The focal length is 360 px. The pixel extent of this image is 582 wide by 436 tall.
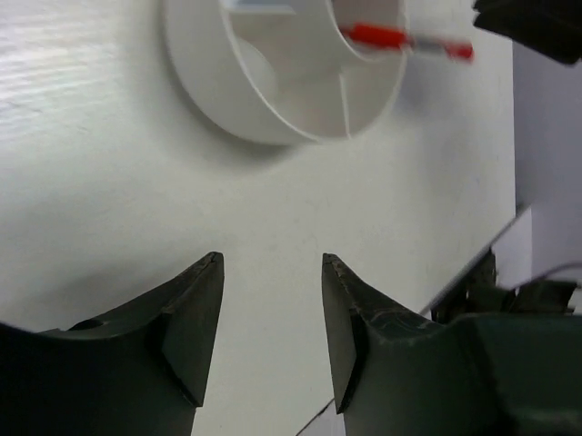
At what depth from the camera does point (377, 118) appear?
0.234 metres

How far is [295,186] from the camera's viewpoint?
1.078 ft

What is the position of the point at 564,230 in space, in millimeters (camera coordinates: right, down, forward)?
(555, 18, 699)

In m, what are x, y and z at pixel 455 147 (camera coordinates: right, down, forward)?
(0.242, -0.105, 0.503)

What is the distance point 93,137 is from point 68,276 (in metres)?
0.089

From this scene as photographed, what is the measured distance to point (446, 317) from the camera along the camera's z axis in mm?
545

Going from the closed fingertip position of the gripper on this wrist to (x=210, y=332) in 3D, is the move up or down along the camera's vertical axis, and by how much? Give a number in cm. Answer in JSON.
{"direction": "down", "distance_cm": 2.3}

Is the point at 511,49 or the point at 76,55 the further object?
the point at 511,49

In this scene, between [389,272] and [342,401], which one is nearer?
[342,401]

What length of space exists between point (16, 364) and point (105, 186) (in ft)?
0.691

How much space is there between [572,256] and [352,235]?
60.3cm

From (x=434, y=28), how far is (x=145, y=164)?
39.1cm

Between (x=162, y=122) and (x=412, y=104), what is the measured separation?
30.5 cm

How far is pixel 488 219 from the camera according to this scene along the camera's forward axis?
0.607 meters

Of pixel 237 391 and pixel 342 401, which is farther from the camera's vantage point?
pixel 237 391

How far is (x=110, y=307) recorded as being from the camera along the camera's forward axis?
241mm

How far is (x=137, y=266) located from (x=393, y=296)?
32.3 cm

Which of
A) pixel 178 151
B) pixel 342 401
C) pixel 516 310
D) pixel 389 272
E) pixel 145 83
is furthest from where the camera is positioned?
pixel 516 310

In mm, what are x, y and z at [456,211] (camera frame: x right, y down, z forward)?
(258, -15, 531)

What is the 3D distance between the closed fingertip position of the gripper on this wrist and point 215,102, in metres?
0.113

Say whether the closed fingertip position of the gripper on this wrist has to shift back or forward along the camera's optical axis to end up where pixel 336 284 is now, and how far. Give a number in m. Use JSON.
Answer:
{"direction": "back", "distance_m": 0.043}

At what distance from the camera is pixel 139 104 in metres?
0.235

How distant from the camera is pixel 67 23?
0.204 m

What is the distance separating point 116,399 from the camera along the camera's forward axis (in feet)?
0.200

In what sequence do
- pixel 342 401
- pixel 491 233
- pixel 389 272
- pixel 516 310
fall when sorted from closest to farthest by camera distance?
pixel 342 401, pixel 389 272, pixel 516 310, pixel 491 233

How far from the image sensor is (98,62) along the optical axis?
0.217 meters

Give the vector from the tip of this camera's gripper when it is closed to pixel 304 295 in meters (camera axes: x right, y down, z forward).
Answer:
(0.025, 0.057, 0.205)
